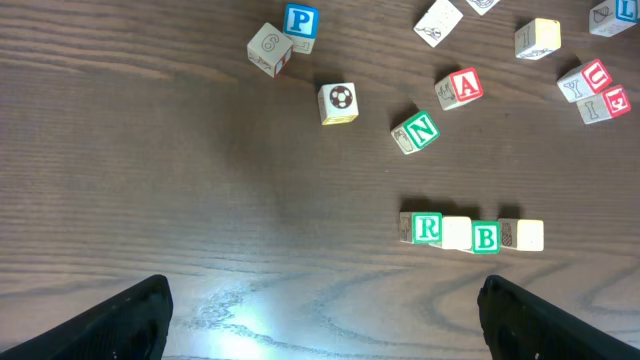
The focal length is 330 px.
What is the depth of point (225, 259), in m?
0.298
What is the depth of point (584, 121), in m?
0.375
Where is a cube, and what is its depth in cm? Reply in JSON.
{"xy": [270, 48], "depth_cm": 28.9}
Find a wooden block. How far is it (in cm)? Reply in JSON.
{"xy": [414, 134], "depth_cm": 30.5}
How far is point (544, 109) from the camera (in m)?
0.367
